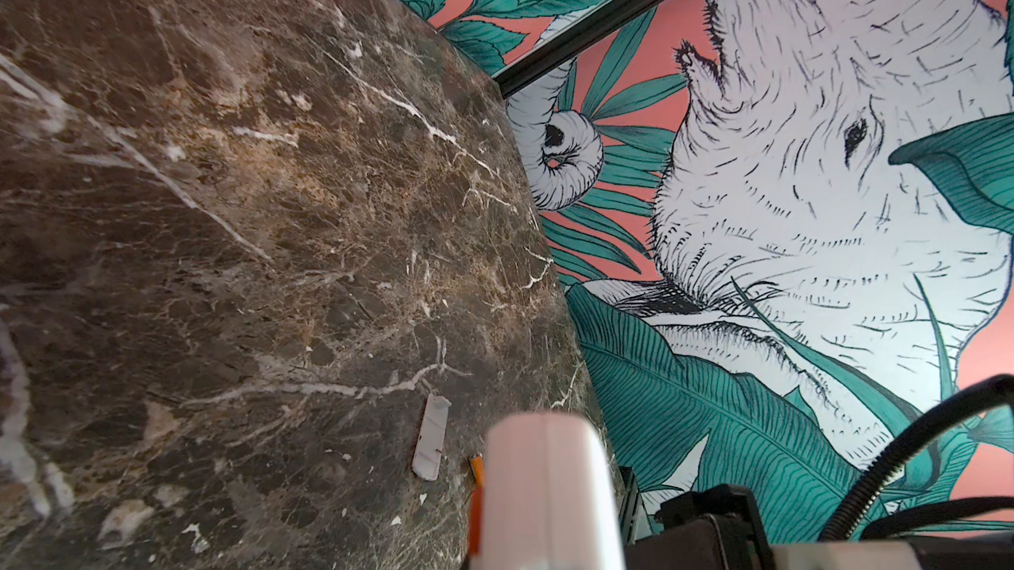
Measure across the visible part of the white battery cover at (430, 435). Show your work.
Physical size: about 6.2 cm
Endpoints: (422, 478), (439, 395)
Size in pixels = sqrt((439 - 422)^2 + (478 - 395)^2) = 85 px
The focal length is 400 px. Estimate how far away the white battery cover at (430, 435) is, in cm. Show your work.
Depth = focal length * physical size / size in pixels = 400 * 6.2 / 85 = 29.2 cm
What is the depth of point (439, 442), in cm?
31.8
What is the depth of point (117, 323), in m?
0.165
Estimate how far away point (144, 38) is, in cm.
20.2
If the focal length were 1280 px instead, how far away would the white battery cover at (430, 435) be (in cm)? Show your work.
Depth = focal length * physical size / size in pixels = 1280 * 6.2 / 85 = 93.4 cm
